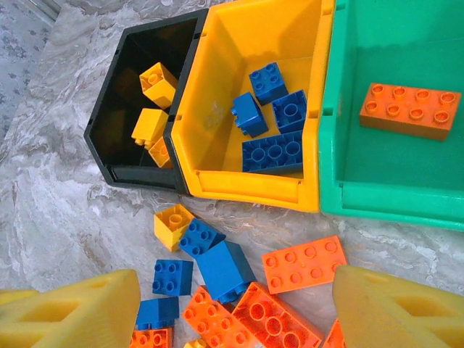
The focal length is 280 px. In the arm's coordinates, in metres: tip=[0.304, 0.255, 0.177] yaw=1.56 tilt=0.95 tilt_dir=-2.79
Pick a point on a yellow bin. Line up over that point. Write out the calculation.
Yellow bin: at (249, 34)
Where the gripper would land: (325, 291)
Offset right in the image ≈ -0.030 m
Offset up in the image ≈ 0.241 m
Image right, in the arm's axes = (cos(yaw), sin(yaw)) = (cos(1.56), sin(1.56)) = (0.011, 1.000)
Image up, in the arm's axes = (-sin(yaw), cos(yaw)) = (-1.000, 0.011)
Move = offset right × image right + offset up × image up = -0.030 × (0.011, 1.000) + 0.241 × (-1.000, 0.011) = (-0.241, -0.027) m
Goal = tip + move = (0.304, 0.255) + (-0.241, -0.027) = (0.063, 0.228) m
Distance to move = √((-0.241)² + (-0.027)²) = 0.243 m
Lined up already (within 0.02 m)? 0.243 ≥ 0.02, so no
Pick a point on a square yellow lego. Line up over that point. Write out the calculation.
Square yellow lego: at (148, 130)
Where the gripper would land: (325, 291)
Offset right in the image ≈ -0.162 m
Offset up in the image ≈ 0.174 m
Image right, in the arm's axes = (cos(yaw), sin(yaw)) = (cos(1.56), sin(1.56)) = (0.011, 1.000)
Image up, in the arm's axes = (-sin(yaw), cos(yaw)) = (-1.000, 0.011)
Move = offset right × image right + offset up × image up = -0.162 × (0.011, 1.000) + 0.174 × (-1.000, 0.011) = (-0.176, -0.160) m
Goal = tip + move = (0.304, 0.255) + (-0.176, -0.160) = (0.128, 0.095) m
Distance to move = √((-0.176)² + (-0.160)²) = 0.238 m
Lined up already (within 0.02 m)? 0.238 ≥ 0.02, so no
